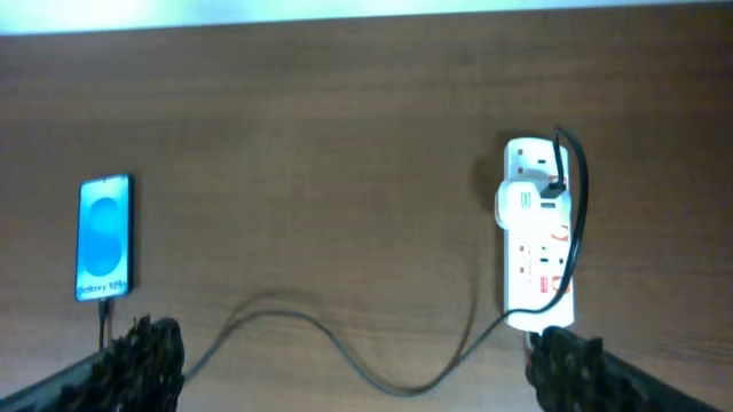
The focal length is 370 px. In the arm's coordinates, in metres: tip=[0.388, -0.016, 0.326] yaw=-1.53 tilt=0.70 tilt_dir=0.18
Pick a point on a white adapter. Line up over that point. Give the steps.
White adapter: pixel (533, 218)
Where the gripper would land: (398, 312)
Gap right in the image ≈ 0.136 m
Gap up in the image ≈ 0.092 m
Image right, in the arm's axes = (cos(yaw), sin(yaw)) = (cos(-1.53), sin(-1.53)) = (0.041, -0.999)
Image up, in the arm's axes = (-sin(yaw), cos(yaw)) = (0.999, 0.041)
Move = gap right × image right + gap up × image up = 0.136 × (0.041, -0.999) + 0.092 × (0.999, 0.041) = (0.097, -0.132) m
Goal = tip + move = (0.388, -0.016) + (0.097, -0.132) = (0.485, -0.148) m
Length of the move = √(0.097² + (-0.132)²) = 0.164 m
Lined up before moving (within 0.02 m)? 0.164 ≥ 0.02, so no
